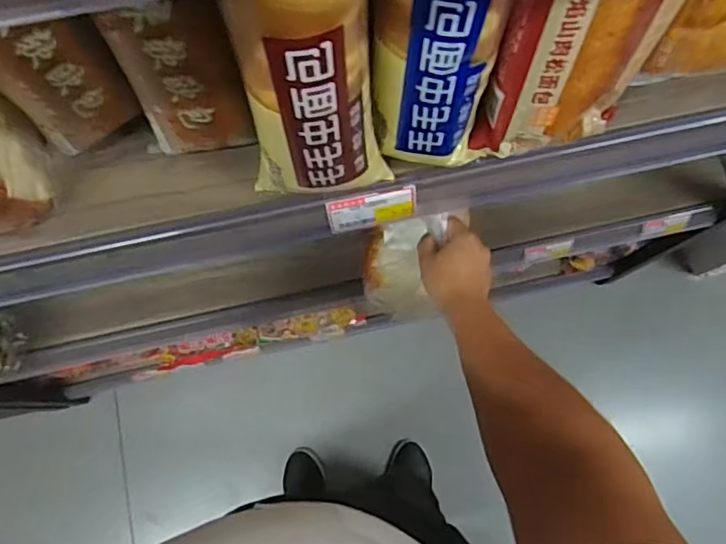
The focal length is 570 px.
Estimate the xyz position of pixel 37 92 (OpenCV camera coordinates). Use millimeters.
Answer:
(-207, -114, 380)

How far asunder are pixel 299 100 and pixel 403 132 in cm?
10.5

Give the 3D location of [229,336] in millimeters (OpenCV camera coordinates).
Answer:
(-257, 126, 1121)

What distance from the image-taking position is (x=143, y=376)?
1145 mm

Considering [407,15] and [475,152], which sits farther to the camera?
[475,152]

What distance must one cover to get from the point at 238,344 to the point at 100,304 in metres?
0.384

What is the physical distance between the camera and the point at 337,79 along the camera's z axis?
0.304 m

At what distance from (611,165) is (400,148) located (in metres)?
0.213

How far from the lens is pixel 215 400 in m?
1.265

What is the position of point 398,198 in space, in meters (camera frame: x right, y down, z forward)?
(0.029, -0.059, 0.463)

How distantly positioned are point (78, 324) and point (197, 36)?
568 millimetres

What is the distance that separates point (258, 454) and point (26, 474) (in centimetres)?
48.9

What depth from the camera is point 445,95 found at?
35.7cm

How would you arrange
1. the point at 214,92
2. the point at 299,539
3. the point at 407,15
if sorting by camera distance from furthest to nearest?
the point at 214,92 → the point at 407,15 → the point at 299,539

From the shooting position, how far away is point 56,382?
3.659 feet

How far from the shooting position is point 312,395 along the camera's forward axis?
4.184 feet

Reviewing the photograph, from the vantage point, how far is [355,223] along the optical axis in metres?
0.477

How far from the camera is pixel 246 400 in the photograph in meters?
1.278

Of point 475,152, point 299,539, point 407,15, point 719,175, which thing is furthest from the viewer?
point 719,175

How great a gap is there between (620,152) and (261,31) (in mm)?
348

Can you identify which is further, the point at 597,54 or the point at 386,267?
the point at 386,267

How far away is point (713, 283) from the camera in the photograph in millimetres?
1373

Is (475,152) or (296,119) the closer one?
(296,119)
